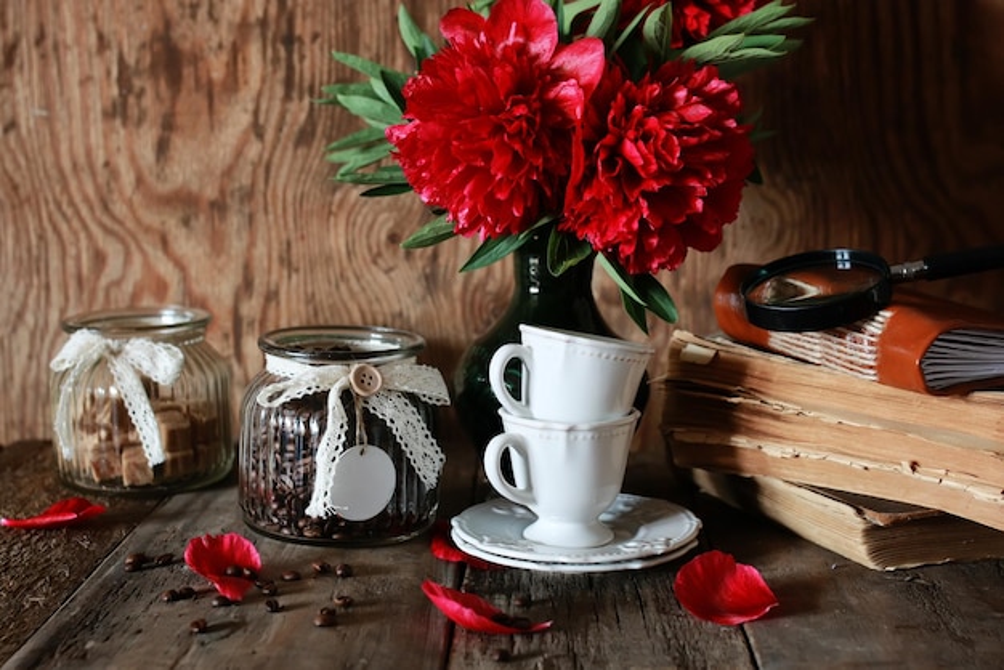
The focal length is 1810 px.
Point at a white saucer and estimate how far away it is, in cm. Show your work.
Pixel: (619, 516)
Edge pixels: (453, 532), (700, 529)
Apparent span = √((700 - 453)² + (532 - 529)²) = 247 px
True span ≈ 13.4 cm
Depth = focal length × true span / apparent span = 1810 × 13.4 / 247 = 98.2 cm
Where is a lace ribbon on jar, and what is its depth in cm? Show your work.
Pixel: (366, 398)
Edge pixels: (259, 393), (427, 427)
Apparent span = √((427 - 259)² + (427 - 393)²) = 171 px
True span ≈ 9.3 cm
Depth = focal length × true span / apparent span = 1810 × 9.3 / 171 = 98.4 cm
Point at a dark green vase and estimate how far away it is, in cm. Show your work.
Pixel: (525, 310)
Edge pixels: (461, 423), (589, 258)
Apparent span = √((589 - 461)² + (423 - 258)²) = 209 px
True span ≈ 12.1 cm
Depth = focal length × true span / apparent span = 1810 × 12.1 / 209 = 104.8 cm
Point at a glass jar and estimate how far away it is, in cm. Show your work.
Pixel: (340, 436)
Edge pixels: (329, 544), (353, 327)
Apparent span = √((353 - 329)² + (544 - 327)²) = 218 px
True span ≈ 11.9 cm
Depth = focal length × true span / apparent span = 1810 × 11.9 / 218 = 98.8 cm
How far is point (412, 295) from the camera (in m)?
1.195
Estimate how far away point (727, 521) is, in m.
1.043
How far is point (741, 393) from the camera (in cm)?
103.1
